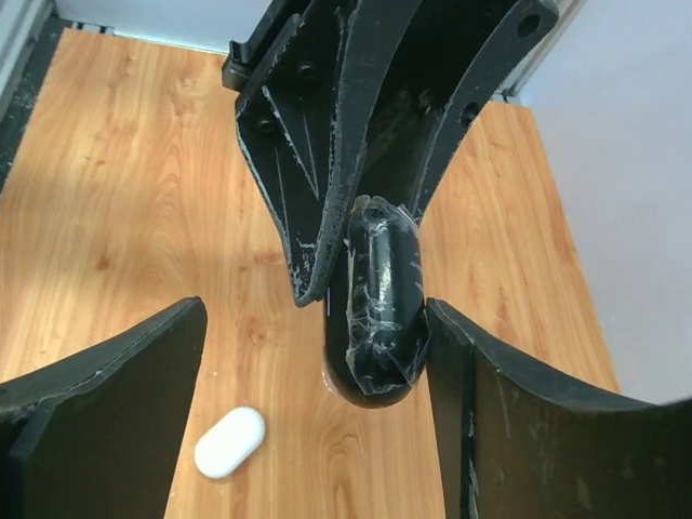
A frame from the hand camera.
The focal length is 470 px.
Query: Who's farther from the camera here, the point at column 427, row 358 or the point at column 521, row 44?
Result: The point at column 521, row 44.
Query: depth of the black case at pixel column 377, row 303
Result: 5.4 inches.
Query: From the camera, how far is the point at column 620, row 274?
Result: 22.7 inches.
